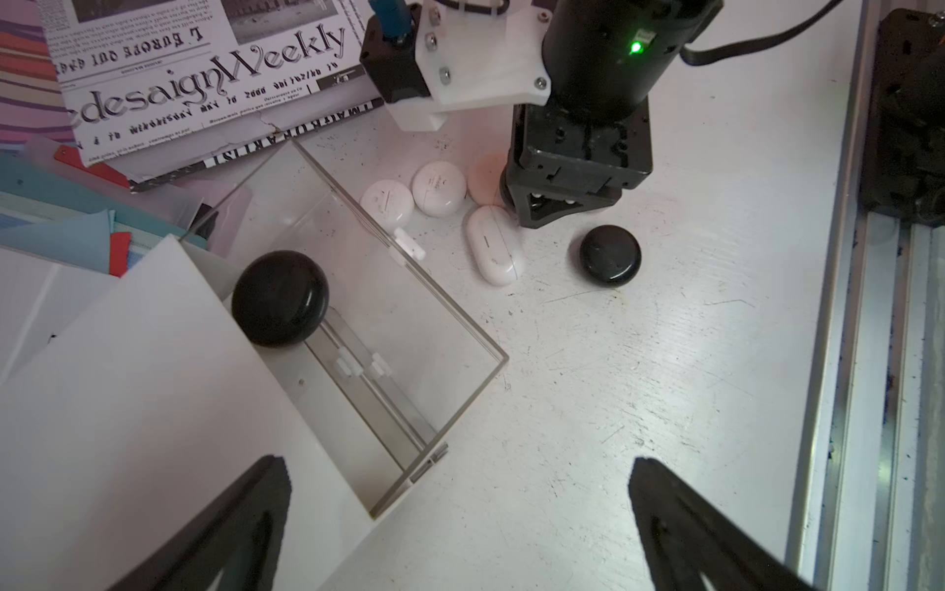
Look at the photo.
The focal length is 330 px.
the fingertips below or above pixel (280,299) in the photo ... below
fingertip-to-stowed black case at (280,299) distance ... 13.2 centimetres
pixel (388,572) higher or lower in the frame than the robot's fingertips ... lower
